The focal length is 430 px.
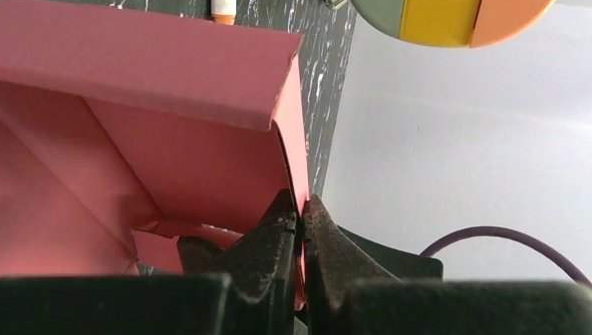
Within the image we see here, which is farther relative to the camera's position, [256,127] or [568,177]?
[568,177]

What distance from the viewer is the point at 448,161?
31.58 inches

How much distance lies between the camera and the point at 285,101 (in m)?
0.092

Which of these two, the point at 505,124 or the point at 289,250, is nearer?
the point at 289,250

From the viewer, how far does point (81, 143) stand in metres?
0.143

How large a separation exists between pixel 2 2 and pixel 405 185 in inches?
29.95

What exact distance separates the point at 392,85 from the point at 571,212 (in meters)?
0.396

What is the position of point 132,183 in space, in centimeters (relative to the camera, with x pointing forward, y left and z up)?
(16.6, 6.2, -0.6)

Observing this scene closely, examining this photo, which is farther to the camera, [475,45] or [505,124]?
[505,124]

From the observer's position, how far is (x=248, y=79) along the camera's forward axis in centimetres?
9.0

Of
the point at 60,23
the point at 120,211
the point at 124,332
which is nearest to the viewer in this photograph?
the point at 124,332

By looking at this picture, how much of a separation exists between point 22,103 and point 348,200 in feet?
2.401

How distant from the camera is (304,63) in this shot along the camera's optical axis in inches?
18.64

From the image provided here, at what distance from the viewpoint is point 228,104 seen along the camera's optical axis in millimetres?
87

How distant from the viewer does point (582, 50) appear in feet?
2.560

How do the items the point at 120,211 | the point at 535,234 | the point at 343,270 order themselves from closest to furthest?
the point at 343,270 → the point at 120,211 → the point at 535,234

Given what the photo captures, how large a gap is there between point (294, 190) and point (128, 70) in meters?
0.051

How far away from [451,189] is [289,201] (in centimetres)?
72.6

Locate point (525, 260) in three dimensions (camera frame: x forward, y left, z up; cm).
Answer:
(75.7, -40.7, -16.5)

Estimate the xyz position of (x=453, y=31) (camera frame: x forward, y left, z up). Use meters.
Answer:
(0.469, -0.176, 0.152)

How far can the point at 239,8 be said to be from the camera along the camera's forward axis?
0.880ft

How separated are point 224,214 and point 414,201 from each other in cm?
68.7

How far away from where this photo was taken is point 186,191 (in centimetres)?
16.1
